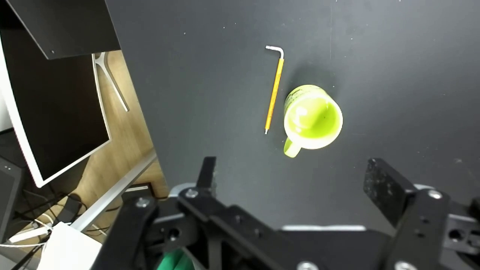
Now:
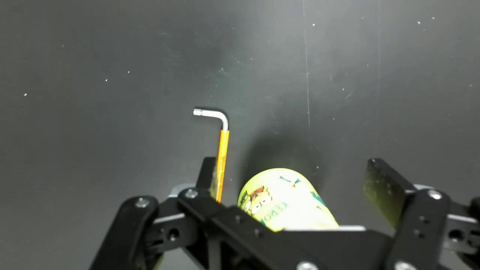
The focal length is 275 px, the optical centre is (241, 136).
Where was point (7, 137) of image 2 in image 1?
[170, 55]
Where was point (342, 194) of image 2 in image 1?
[348, 106]
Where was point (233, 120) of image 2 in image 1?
[286, 53]
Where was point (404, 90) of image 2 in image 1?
[390, 40]
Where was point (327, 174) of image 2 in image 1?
[339, 92]
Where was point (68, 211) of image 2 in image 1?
[192, 100]
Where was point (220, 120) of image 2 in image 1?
[279, 52]
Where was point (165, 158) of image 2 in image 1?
[247, 73]
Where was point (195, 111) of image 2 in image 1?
[266, 46]
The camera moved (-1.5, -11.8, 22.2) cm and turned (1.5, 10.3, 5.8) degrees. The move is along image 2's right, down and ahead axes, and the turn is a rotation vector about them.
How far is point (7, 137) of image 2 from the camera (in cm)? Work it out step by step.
Same point in image 1: (170, 55)
Lens distortion: small
Without the rotation = (170, 55) rotated by (-1.5, -10.3, -5.8) degrees = (107, 68)
Shift in x = 107 - 7 = 100 px
Pixels from centre = 107 - 241 = -134 px
Depth = (focal length * move right - pixels from centre * move ahead) / shift = (275 * (-1.5) - (-134) * 22.2) / 100 = (-412.5 - (-2974.8)) / 100 = 2562.3 / 100 = 25.6 cm
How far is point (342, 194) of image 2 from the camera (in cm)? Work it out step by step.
Same point in image 1: (348, 106)
Lens distortion: small
Without the rotation = (348, 106) rotated by (-1.5, -10.3, -5.8) degrees = (291, 107)
Shift in y = 107 - 194 = -87 px
Pixels from centre = 107 - 136 = -29 px
Depth = (focal length * move down - pixels from centre * move ahead) / shift = (275 * (-11.8) - (-29) * 22.2) / (-87) = (-3245 - (-643.8)) / (-87) = -2601.2 / (-87) = 29.9 cm
